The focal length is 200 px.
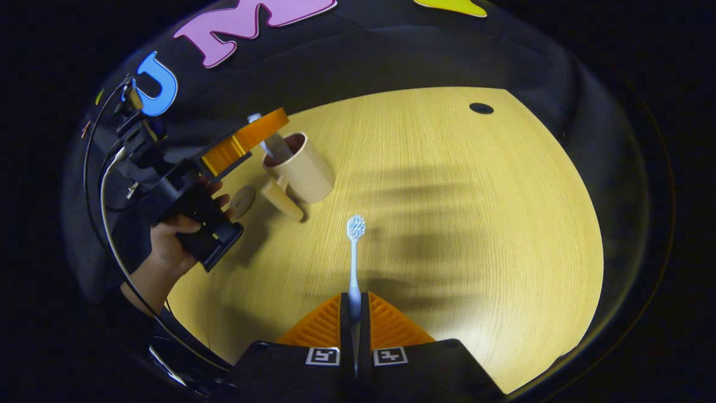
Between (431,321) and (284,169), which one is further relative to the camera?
(284,169)

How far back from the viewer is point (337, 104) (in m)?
0.49

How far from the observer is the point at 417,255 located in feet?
0.71

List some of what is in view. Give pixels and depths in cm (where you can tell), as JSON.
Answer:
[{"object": "toothbrush", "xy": [355, 254]}, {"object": "coaster", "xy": [242, 201], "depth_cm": 38.6}]

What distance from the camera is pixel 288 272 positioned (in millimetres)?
257

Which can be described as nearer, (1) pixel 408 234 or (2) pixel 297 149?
(1) pixel 408 234

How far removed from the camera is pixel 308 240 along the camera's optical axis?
27.7 cm

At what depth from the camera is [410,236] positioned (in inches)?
9.16

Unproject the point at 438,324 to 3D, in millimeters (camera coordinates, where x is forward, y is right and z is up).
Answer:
(162, 90, -150)

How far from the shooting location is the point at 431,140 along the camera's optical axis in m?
0.31

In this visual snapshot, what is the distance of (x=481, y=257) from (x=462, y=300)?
6.0cm

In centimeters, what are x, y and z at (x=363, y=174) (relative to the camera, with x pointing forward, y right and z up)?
(31.5, 0.9, 5.0)

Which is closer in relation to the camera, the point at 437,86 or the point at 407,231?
the point at 407,231

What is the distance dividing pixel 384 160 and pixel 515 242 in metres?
0.24

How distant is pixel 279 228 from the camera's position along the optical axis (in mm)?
308

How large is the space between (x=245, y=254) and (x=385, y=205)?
26.5 cm

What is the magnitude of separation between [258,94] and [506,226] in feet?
2.11

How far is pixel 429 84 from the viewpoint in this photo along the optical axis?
40.1 centimetres
